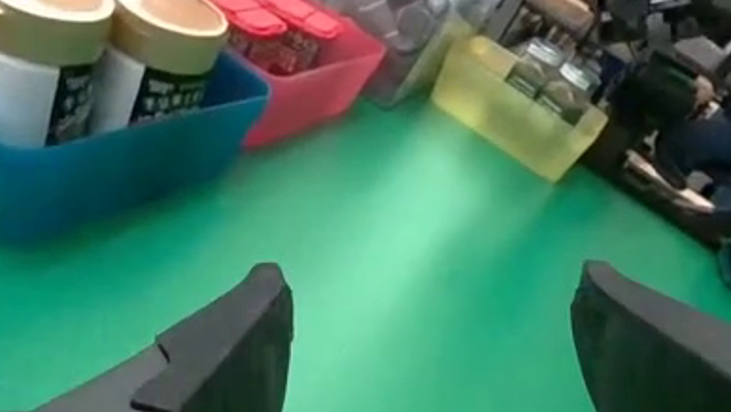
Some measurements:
**Is the green jars seen at (x=556, y=82) less than 48 cm away from where the picture was taken? (Y/N)**
N

**Work out how far the surface at (x=31, y=254) is from the camera's viewpoint. [cm] Leave out the unit.**
30.4

**the depth at the surface at (x=471, y=154)? [cm] Leave out the unit.**
63.7

**In this photo, does the surface at (x=191, y=203) lie less than 62 cm from the point the shot was taken from? (Y/N)**
Y

**Give the depth of the surface at (x=518, y=407) relative to the camera. [cm] Leave out the unit.**
37.2

